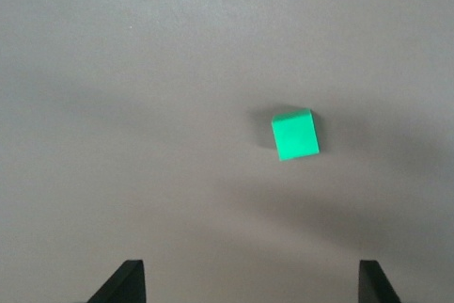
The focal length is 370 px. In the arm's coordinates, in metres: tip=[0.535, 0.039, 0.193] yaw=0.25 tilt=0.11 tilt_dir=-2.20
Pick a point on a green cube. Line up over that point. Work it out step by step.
Green cube: pixel (294, 132)
Where the gripper would land: (281, 179)
Error right in the picture ≈ 0.014 m
Error up in the picture ≈ 0.051 m
Picture right, in the arm's axes = (cos(yaw), sin(yaw)) = (cos(0.25), sin(0.25)) = (0.969, 0.247)
Picture up, in the arm's axes = (-sin(yaw), cos(yaw)) = (-0.247, 0.969)
Move = error right * picture right + error up * picture up = 0.014 * (0.969, 0.247) + 0.051 * (-0.247, 0.969) = (0.001, 0.053) m
Target = tip + move = (0.535, 0.039) + (0.001, 0.053) = (0.536, 0.092) m
Distance to move = sqrt(0.001^2 + 0.053^2) = 0.053 m
Lined up before the move (within 0.02 m)? 0.053 >= 0.02, so no
